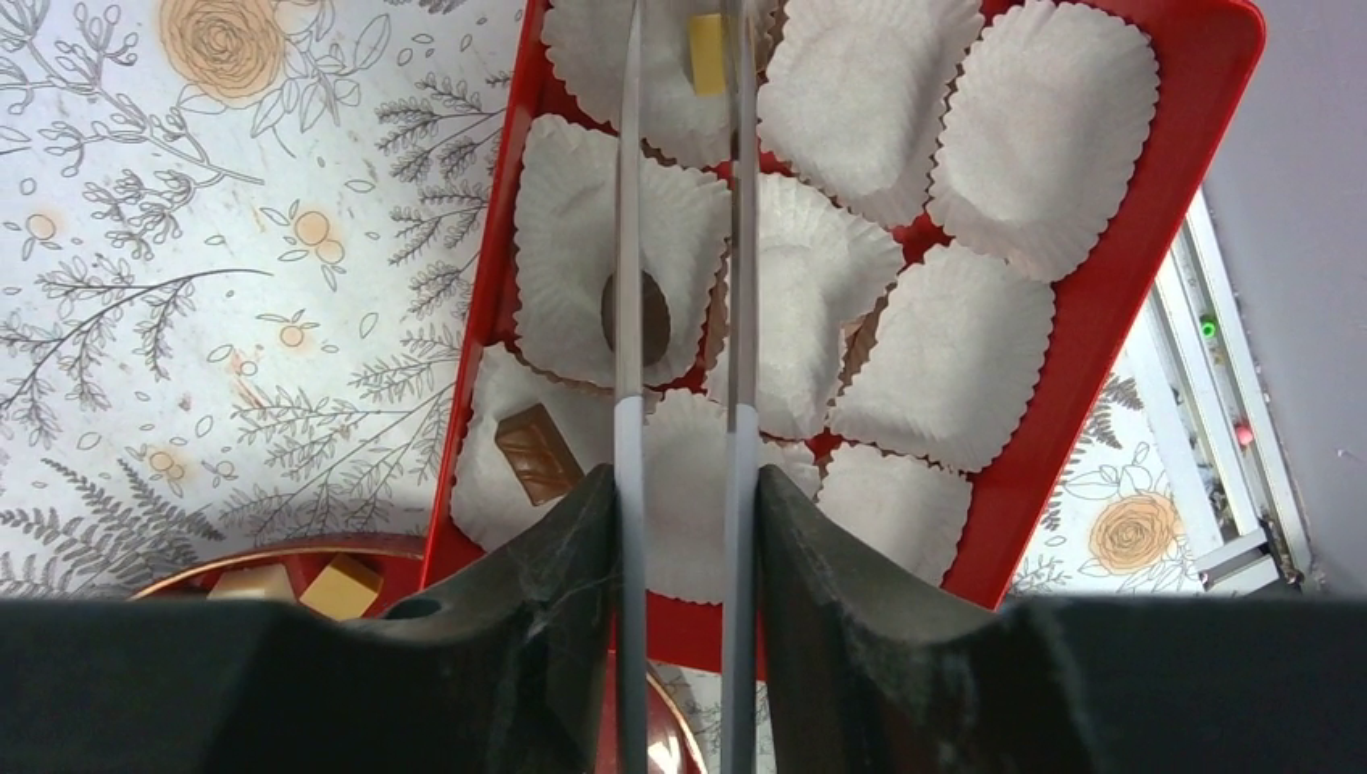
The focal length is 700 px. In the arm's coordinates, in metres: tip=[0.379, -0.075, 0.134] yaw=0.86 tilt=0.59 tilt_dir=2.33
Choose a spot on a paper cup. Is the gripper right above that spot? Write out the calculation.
Paper cup: at (1056, 97)
Going straight down, the gripper lands at: (670, 355)
Offset right in the image: about 0.133 m
Offset up in the image: about 0.089 m
Image right, in the arm's axes = (cos(yaw), sin(yaw)) = (cos(0.86), sin(0.86)) = (0.652, 0.758)
Image up, in the arm's axes = (-sin(yaw), cos(yaw)) = (-0.758, 0.652)
Move = offset right * image right + offset up * image up = 0.133 * (0.652, 0.758) + 0.089 * (-0.758, 0.652) = (0.019, 0.159) m
Target = tip + move = (0.379, -0.075) + (0.019, 0.159) = (0.398, 0.084) m
Distance to move = sqrt(0.019^2 + 0.159^2) = 0.160 m
Lined up (within 0.02 m)? 0.160 >= 0.02, so no
